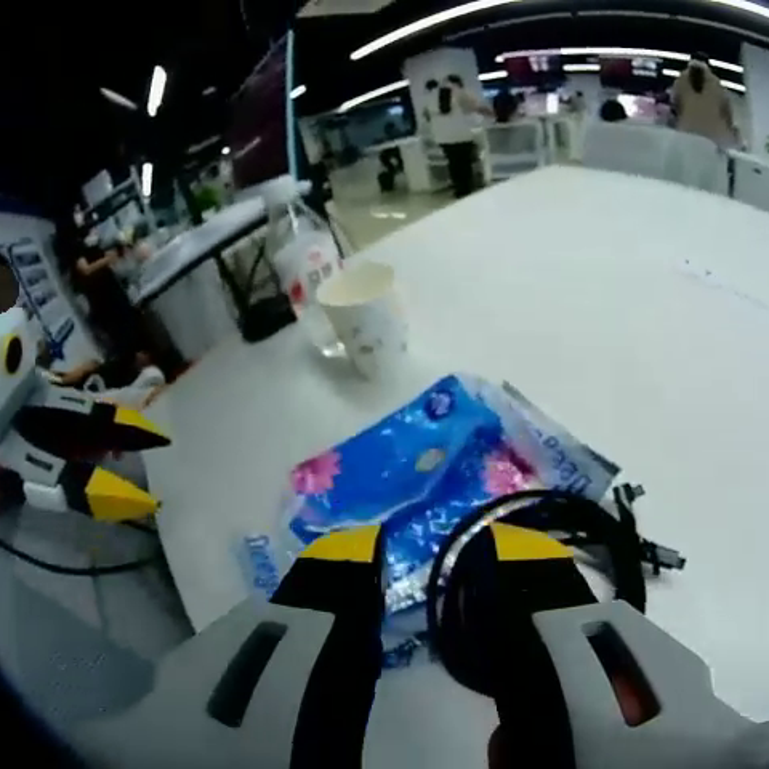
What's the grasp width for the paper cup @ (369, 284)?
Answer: 5.4 cm
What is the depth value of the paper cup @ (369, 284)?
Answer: 26.4 cm
